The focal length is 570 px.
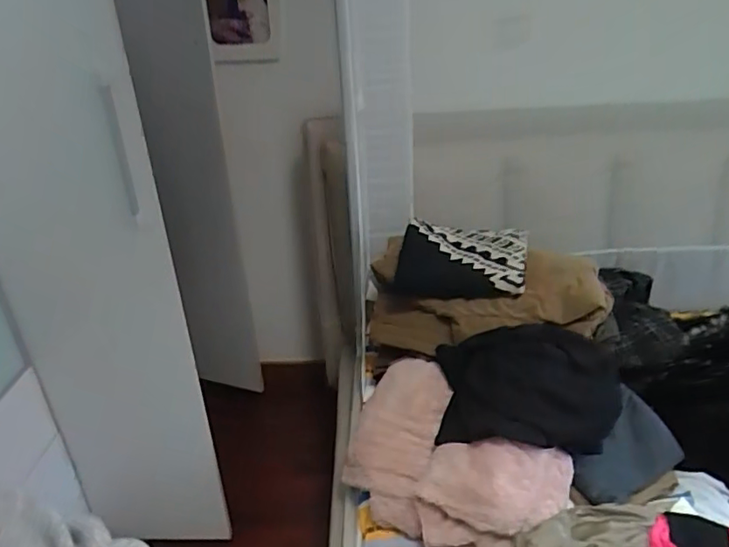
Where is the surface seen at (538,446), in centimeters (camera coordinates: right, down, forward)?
(32.7, 32.6, 107.6)

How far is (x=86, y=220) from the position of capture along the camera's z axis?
1.119 meters

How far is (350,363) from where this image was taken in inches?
72.39

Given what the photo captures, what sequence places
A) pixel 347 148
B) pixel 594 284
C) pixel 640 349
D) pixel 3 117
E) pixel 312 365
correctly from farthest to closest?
pixel 312 365
pixel 347 148
pixel 640 349
pixel 594 284
pixel 3 117

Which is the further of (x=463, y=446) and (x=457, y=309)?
(x=457, y=309)

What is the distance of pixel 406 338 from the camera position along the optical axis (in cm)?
138.6

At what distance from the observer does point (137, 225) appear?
3.597 ft

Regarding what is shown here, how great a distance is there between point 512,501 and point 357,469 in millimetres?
338

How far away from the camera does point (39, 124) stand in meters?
1.027

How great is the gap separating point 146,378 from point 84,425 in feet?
0.647

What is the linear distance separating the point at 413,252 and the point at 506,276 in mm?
234

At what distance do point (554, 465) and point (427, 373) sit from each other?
1.071ft

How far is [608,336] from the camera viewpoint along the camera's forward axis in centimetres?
133.2

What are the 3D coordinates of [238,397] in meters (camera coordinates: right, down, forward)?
(-0.469, 0.459, 2.118)

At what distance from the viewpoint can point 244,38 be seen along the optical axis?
160.5 centimetres

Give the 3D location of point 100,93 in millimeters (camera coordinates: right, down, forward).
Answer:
(-452, -308, 977)

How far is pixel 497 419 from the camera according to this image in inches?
43.41

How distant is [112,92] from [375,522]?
3.166 ft

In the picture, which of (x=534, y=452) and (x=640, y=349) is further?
(x=640, y=349)

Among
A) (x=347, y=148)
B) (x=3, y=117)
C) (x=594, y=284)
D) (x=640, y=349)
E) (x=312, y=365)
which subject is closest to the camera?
(x=3, y=117)

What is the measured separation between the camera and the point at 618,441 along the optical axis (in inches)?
50.69

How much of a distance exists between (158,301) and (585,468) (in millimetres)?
982

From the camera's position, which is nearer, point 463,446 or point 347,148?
point 463,446
